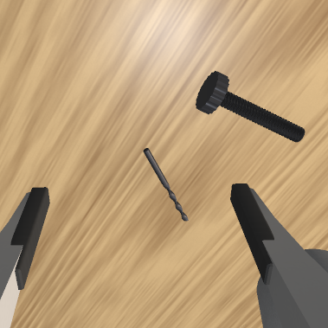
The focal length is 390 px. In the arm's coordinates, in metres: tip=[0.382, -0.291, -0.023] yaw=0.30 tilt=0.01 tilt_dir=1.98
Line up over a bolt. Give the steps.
Bolt: at (218, 96)
Going straight down, the gripper lands at: (136, 123)
Gap right in the image ≈ 0.036 m
Gap up in the image ≈ 0.020 m
Image right, in the arm's axes = (cos(yaw), sin(yaw)) = (cos(0.30), sin(0.30)) = (0.955, 0.296)
Image up, in the arm's axes = (-sin(yaw), cos(yaw)) = (-0.296, 0.955)
Move = gap right * image right + gap up * image up = 0.036 * (0.955, 0.296) + 0.020 * (-0.296, 0.955) = (0.028, 0.030) m
Target = tip + move = (0.382, -0.291) + (0.028, 0.030) = (0.410, -0.261) m
Distance to move = sqrt(0.028^2 + 0.030^2) = 0.041 m
Lined up already (within 0.02 m)? 0.041 >= 0.02, so no
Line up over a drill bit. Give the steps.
Drill bit: at (164, 181)
Going straight down, the gripper lands at: (136, 123)
Gap right in the image ≈ 0.014 m
Gap up in the image ≈ -0.033 m
Image right, in the arm's axes = (cos(yaw), sin(yaw)) = (cos(0.30), sin(0.30)) = (0.955, 0.296)
Image up, in the arm's axes = (-sin(yaw), cos(yaw)) = (-0.296, 0.955)
Move = gap right * image right + gap up * image up = 0.014 * (0.955, 0.296) + (-0.033) * (-0.296, 0.955) = (0.023, -0.027) m
Target = tip + move = (0.382, -0.291) + (0.023, -0.027) = (0.405, -0.318) m
Distance to move = sqrt(0.023^2 + (-0.027)^2) = 0.035 m
Lined up already (within 0.02 m)? 0.035 >= 0.02, so no
